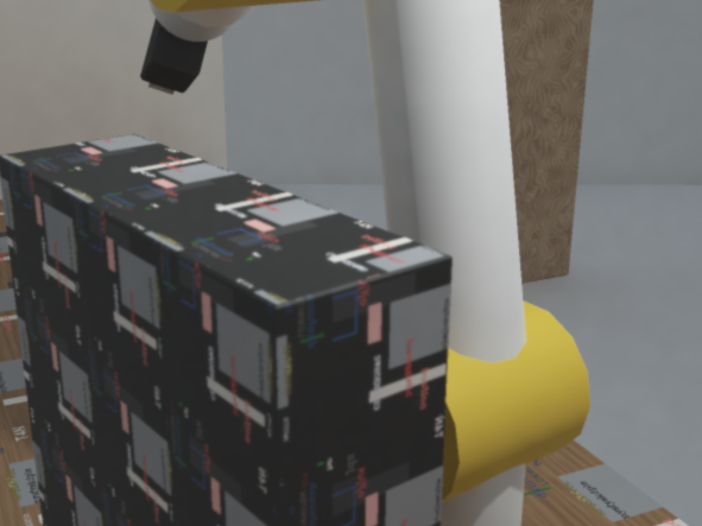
farther from viewpoint the point at (508, 178) vs the point at (611, 411)	the point at (611, 411)
estimated depth of the point at (560, 78)	2.55 m
foreground pick, the point at (543, 463) vs the point at (513, 228)	the point at (513, 228)
distance from camera to the point at (57, 513)	0.43 m
depth of the point at (156, 203)	0.33 m
